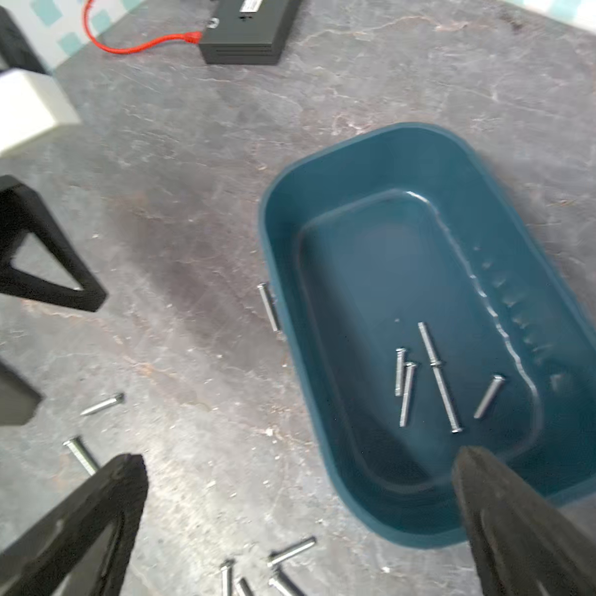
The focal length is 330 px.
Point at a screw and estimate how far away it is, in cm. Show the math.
Pixel: (116, 398)
Edges: (83, 416), (124, 395)
Size in the image = √((124 - 83)² + (416 - 395)²) = 46 px
Actual size ≈ 3.9 cm
Depth = focal length · actual size / size in the image = 330 · 3.9 / 46 = 28.0 cm
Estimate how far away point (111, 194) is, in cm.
37.7
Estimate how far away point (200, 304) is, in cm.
30.9
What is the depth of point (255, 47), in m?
0.402
